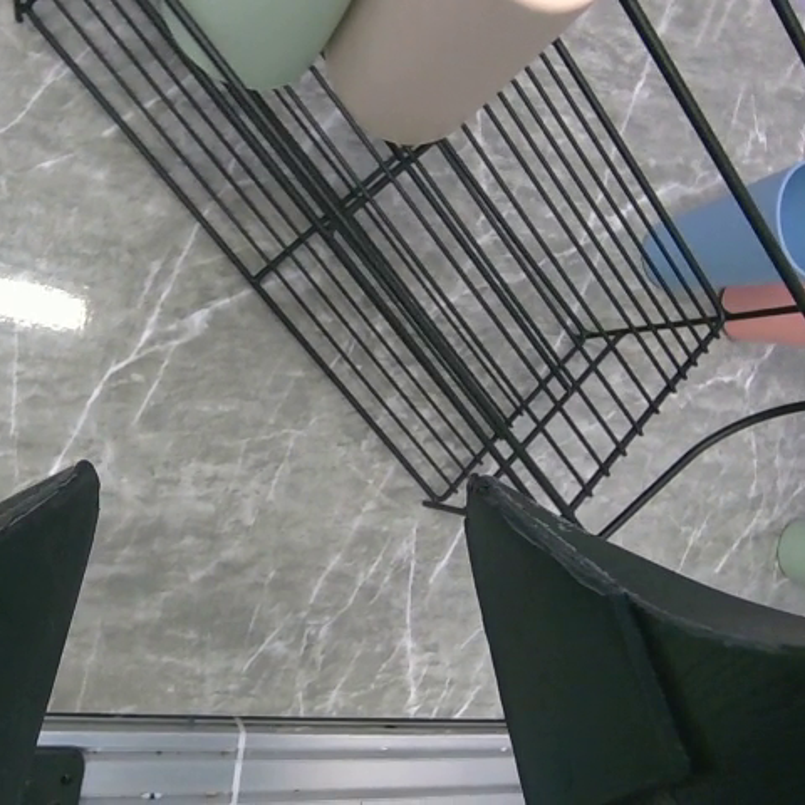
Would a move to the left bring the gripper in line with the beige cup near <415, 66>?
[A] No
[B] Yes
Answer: [A]
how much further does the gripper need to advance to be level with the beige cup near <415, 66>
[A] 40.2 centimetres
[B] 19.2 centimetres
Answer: [B]
